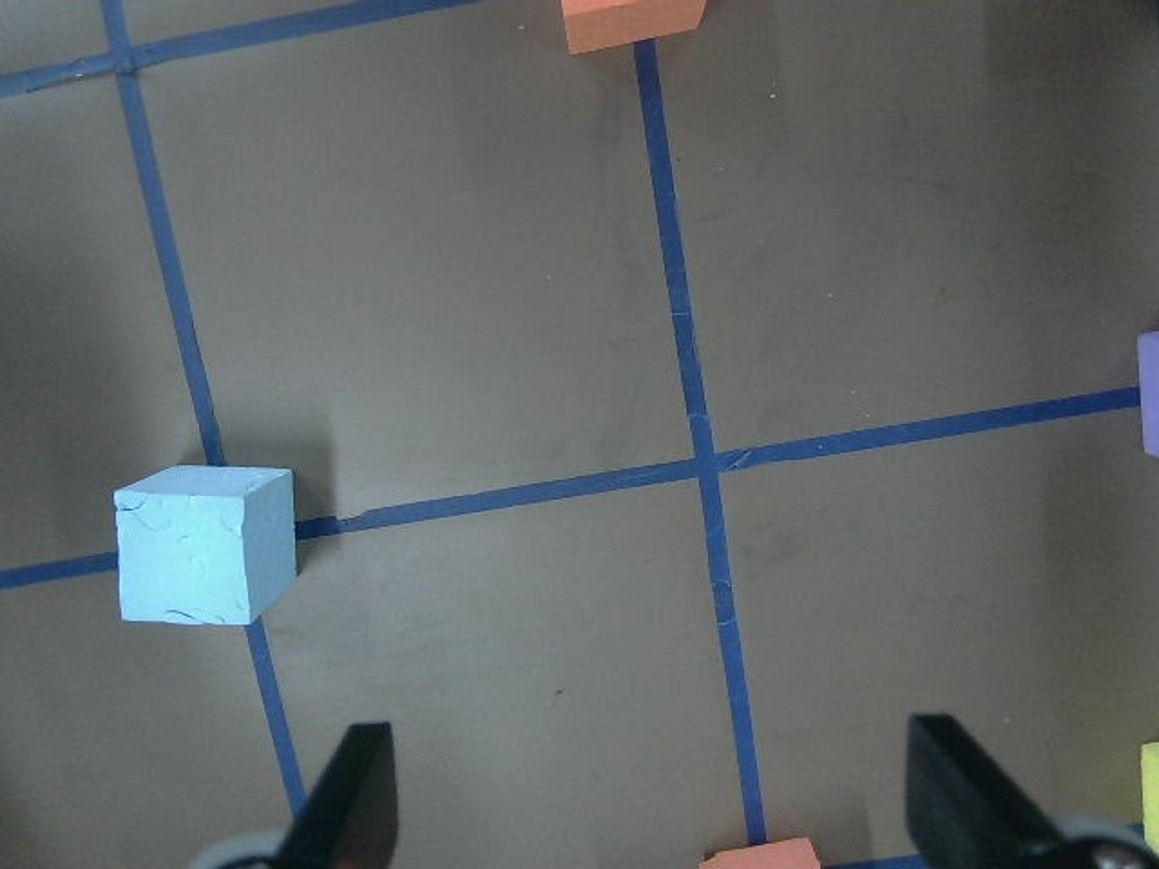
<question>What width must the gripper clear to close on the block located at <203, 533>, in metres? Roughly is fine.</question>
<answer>0.08 m</answer>
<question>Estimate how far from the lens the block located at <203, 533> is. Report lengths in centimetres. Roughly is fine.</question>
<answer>37 cm</answer>
